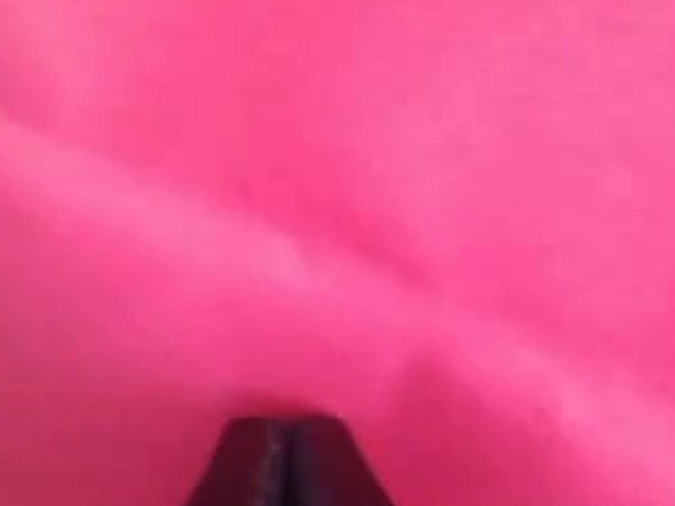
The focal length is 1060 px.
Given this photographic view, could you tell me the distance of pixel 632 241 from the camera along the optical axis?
108mm

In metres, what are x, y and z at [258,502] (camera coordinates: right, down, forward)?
(-0.007, 0.022, 0.097)

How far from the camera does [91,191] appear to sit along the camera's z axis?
4.53 inches

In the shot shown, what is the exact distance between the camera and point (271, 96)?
0.360ft

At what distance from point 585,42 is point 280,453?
0.165 ft

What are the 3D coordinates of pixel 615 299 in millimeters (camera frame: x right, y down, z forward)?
(28, 5, 109)

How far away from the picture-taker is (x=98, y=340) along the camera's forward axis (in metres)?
0.118

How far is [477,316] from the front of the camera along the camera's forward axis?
0.366 ft

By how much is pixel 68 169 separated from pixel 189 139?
1.4cm

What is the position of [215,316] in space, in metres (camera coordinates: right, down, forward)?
(-0.013, 0.007, 0.116)

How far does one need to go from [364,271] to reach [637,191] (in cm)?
2.8

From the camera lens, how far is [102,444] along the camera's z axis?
12.0cm

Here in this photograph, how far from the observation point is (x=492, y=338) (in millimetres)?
112

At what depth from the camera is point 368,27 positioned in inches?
4.22

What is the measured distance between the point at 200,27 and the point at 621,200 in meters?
0.046

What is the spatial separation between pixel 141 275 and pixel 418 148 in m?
0.033

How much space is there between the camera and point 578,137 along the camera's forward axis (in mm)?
106

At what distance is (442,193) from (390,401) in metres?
0.023
